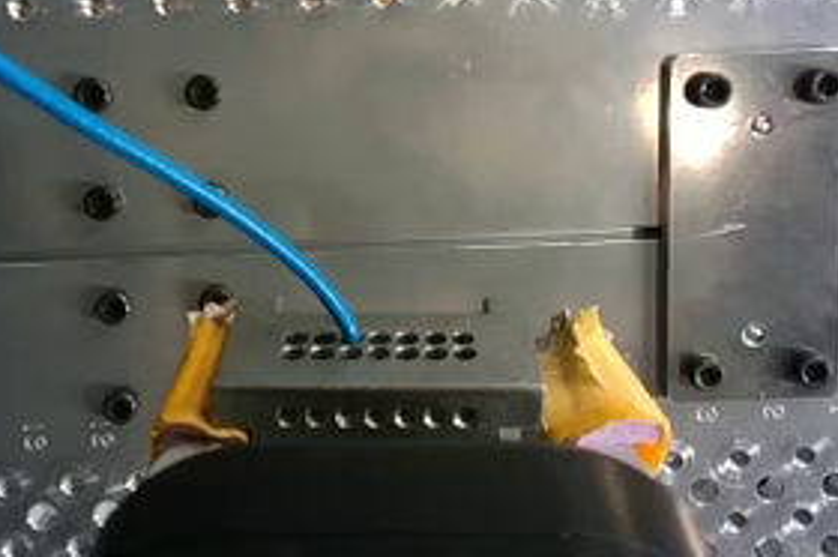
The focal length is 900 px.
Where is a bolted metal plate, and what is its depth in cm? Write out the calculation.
Location: (752, 160)
Endpoints: (757, 55), (757, 396)
Apparent size = 396 - 55 = 341 px
True size ≈ 9.8 cm
Distance = focal length · true size / apparent size = 900 · 9.8 / 341 = 25.9 cm
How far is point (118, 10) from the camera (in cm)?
24.8
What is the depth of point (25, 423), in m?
0.268
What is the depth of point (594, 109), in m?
0.254
